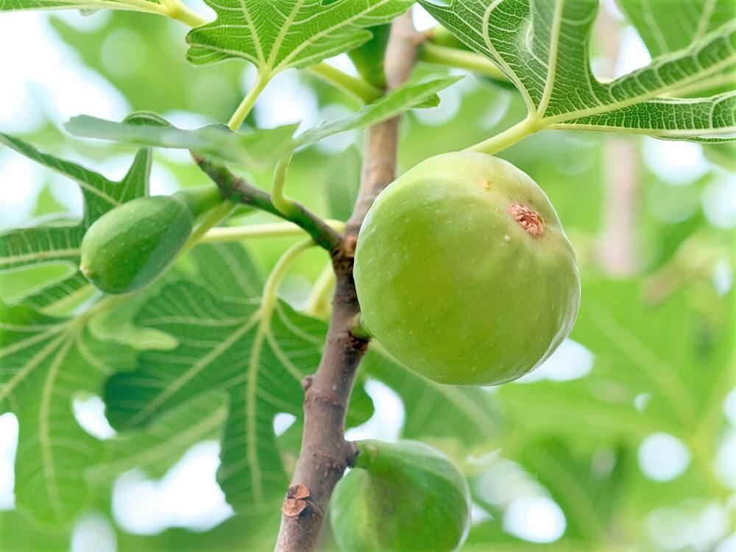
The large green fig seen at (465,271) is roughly 2 inches across.
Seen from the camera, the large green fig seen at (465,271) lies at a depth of 11 inches.
